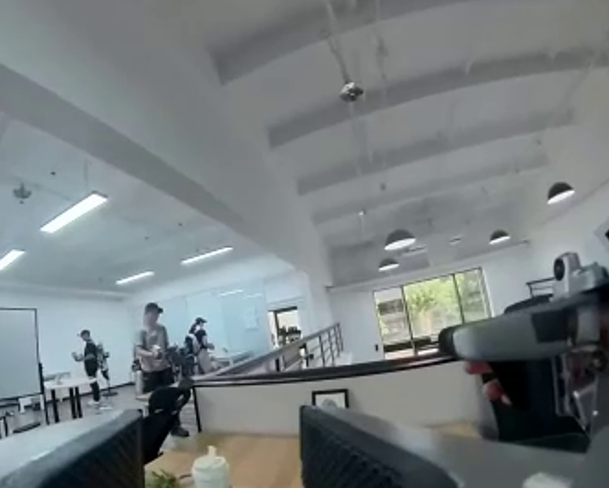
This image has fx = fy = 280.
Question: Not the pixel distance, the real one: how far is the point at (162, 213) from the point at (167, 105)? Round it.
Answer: about 3.7 m

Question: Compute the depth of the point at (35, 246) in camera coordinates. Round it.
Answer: about 3.9 m

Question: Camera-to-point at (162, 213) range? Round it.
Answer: about 4.7 m

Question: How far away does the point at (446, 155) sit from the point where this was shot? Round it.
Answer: about 5.0 m

